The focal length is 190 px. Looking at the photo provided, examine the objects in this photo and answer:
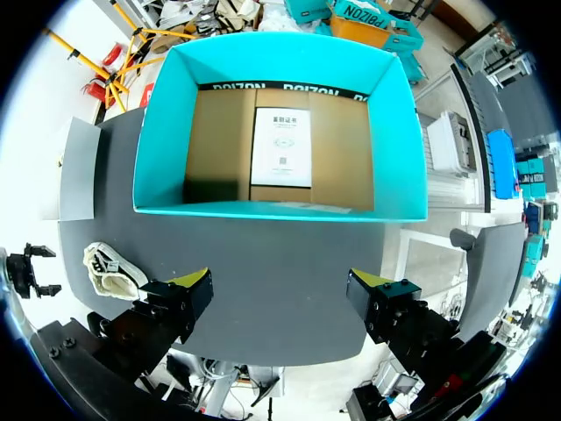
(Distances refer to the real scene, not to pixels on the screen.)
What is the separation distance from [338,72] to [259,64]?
148 millimetres

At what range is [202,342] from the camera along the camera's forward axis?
1.155ft

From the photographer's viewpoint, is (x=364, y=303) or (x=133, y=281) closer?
(x=364, y=303)

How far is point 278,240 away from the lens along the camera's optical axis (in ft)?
1.151

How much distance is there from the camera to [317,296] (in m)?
0.355

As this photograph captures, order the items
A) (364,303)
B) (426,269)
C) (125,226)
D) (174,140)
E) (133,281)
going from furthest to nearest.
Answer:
(426,269) > (125,226) > (133,281) > (174,140) > (364,303)

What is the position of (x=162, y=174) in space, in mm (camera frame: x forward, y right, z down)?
(254, -195, -56)

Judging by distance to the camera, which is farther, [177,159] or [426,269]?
[426,269]

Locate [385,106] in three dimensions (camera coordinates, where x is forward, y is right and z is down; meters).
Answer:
(0.271, 0.194, -0.192)

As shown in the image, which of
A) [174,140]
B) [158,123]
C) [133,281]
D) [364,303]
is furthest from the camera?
[133,281]

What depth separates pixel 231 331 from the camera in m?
0.353

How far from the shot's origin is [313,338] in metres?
0.359

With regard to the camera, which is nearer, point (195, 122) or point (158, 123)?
point (158, 123)

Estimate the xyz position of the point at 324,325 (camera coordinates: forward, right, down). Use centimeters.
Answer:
(35.8, 9.9, 27.0)

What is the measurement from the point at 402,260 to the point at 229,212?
1334 millimetres

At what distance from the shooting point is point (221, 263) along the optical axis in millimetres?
350

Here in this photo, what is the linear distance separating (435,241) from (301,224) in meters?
0.909

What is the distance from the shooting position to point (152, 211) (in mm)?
190

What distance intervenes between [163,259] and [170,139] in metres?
0.259

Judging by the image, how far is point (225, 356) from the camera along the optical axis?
0.355 metres

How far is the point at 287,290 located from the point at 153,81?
1.944 m

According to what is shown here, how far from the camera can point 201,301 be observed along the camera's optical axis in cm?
9.7

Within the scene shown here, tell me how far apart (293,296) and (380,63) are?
1.589ft
